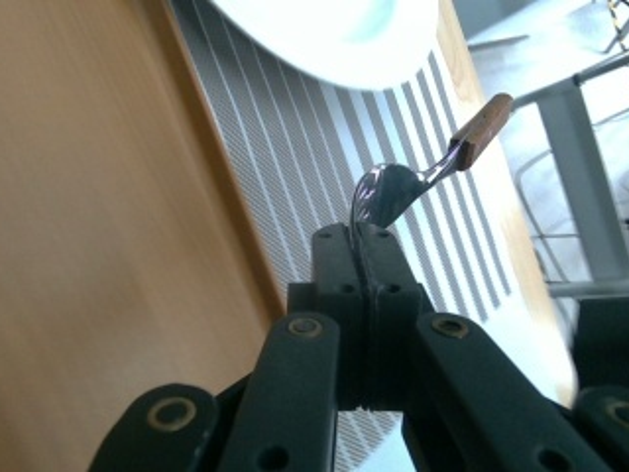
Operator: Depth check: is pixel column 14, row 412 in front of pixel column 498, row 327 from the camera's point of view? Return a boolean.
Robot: True
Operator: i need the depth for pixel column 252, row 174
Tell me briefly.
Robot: 199 mm, roughly.
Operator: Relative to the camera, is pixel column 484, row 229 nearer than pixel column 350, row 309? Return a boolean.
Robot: False
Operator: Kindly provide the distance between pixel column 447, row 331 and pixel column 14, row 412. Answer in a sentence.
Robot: I get 130 mm.
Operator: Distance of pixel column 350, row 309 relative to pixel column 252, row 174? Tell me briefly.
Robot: Estimated: 128 mm.
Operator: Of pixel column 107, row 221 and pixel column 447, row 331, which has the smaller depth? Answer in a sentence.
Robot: The closer one is pixel column 447, row 331.
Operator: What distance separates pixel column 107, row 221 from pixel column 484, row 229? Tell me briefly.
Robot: roughly 271 mm
